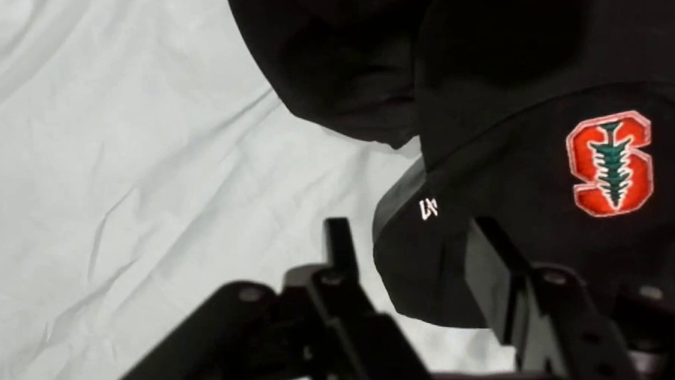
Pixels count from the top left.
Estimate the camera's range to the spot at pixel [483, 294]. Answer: The depth is 6.2 in.
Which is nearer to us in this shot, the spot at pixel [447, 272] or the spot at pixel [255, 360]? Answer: Going with the spot at pixel [255, 360].
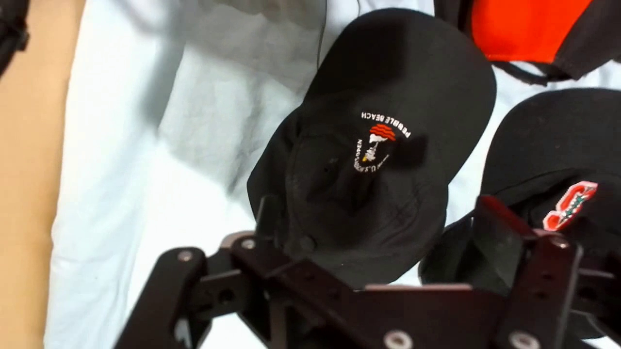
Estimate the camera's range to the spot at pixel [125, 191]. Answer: The depth is 16.0 in.
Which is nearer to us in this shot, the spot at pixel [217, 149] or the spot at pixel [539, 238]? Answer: Going with the spot at pixel [539, 238].
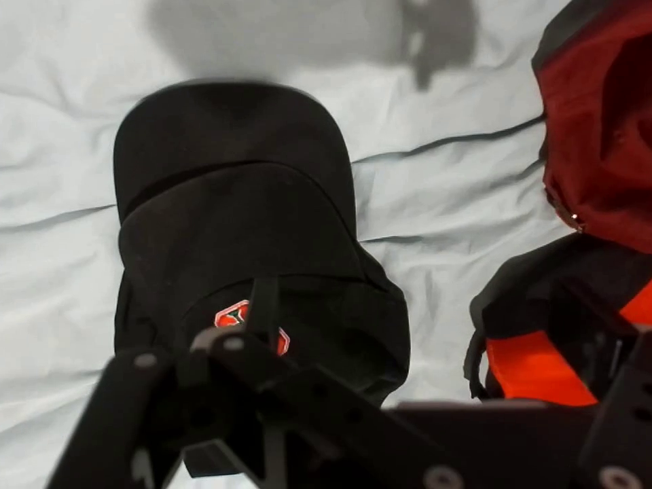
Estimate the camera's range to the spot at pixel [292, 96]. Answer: The depth is 12.5 in.
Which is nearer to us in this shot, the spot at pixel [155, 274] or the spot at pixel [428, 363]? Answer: Going with the spot at pixel [155, 274].
